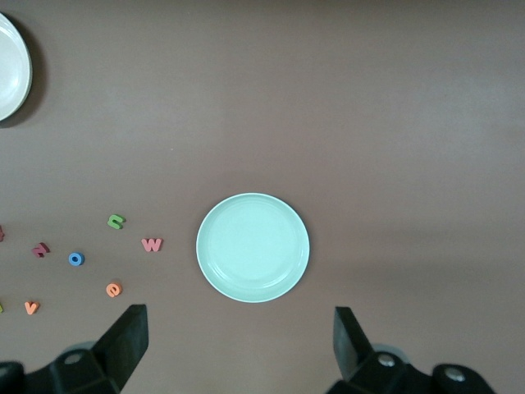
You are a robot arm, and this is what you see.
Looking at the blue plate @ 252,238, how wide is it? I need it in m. approx. 0.197 m
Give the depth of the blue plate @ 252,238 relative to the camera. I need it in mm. approx. 571 mm
